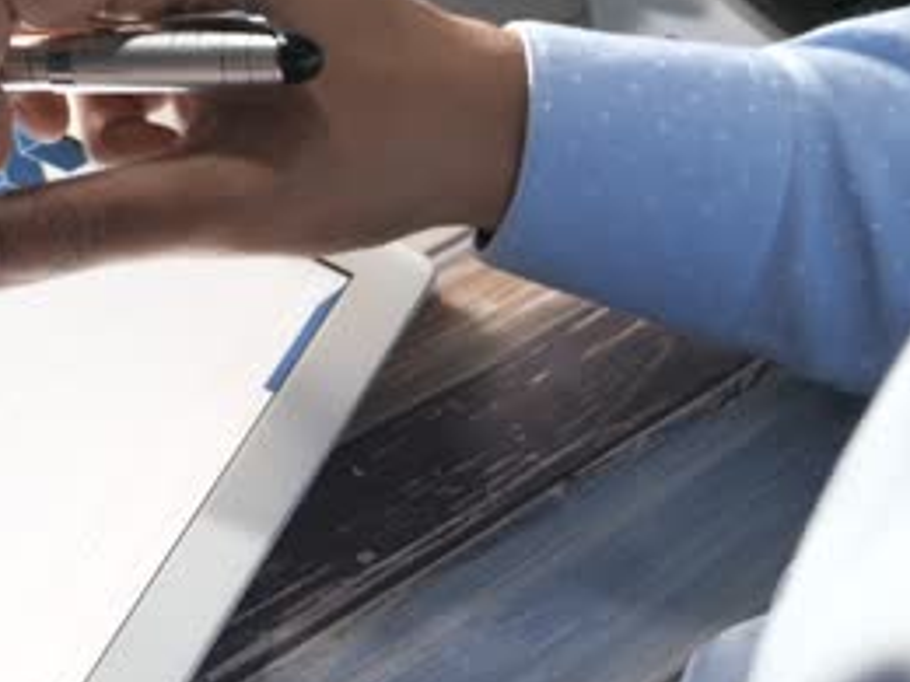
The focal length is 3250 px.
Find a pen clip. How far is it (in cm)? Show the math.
Location: (208, 22)
Edge pixels: (124, 26), (278, 29)
Apparent size = sqrt((278 - 124)^2 + (29 - 26)^2) = 154 px
Actual size ≈ 3.6 cm
Distance = focal length * actual size / apparent size = 3250 * 3.6 / 154 = 76.0 cm
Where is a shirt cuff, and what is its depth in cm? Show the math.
Location: (649, 173)
Edge pixels: (596, 33), (715, 337)
Apparent size = sqrt((715 - 596)^2 + (337 - 33)^2) = 326 px
Actual size ≈ 8.1 cm
Distance = focal length * actual size / apparent size = 3250 * 8.1 / 326 = 80.8 cm
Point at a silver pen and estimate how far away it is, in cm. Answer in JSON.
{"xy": [78, 57], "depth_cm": 73.8}
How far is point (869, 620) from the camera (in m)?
0.56
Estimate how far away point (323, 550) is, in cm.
76.9
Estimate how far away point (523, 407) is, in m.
0.81
